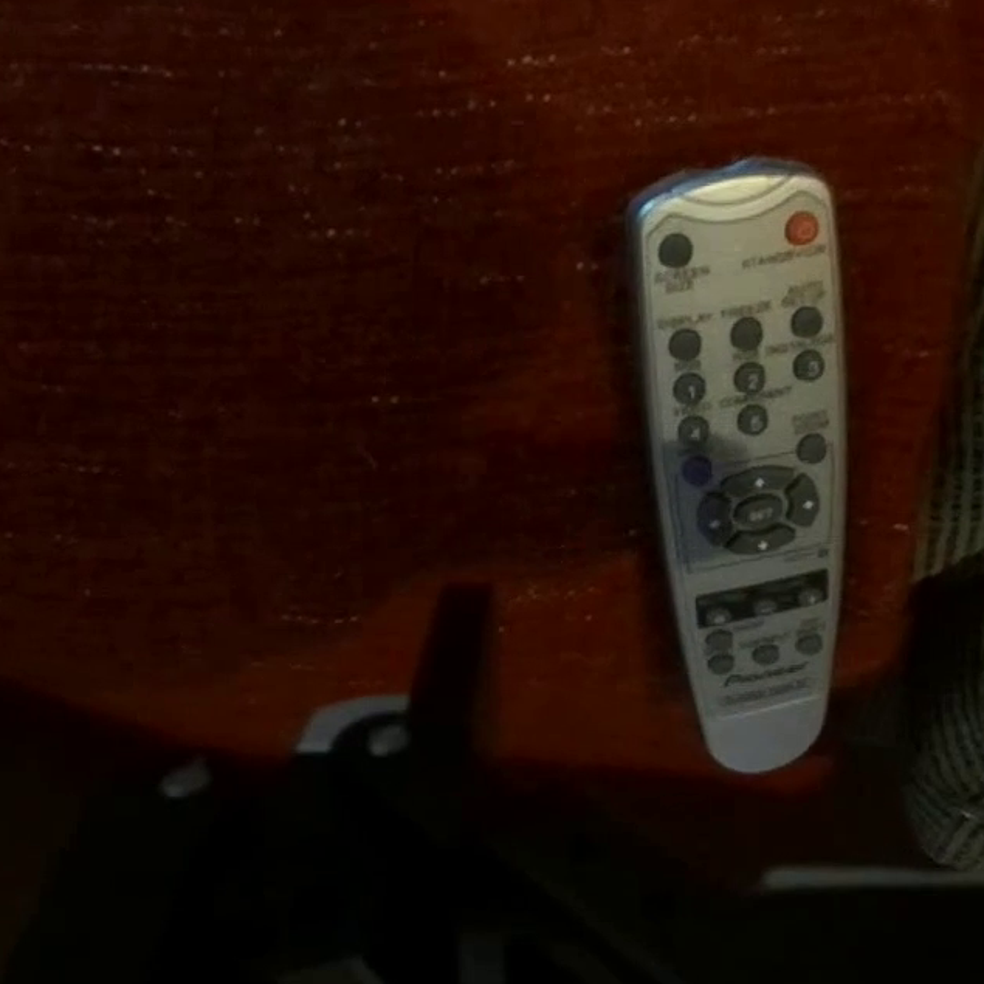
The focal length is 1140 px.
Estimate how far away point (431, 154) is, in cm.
26.7
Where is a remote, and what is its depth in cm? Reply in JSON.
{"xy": [733, 256], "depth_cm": 24.5}
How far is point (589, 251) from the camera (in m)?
0.266
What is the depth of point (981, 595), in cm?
34.9
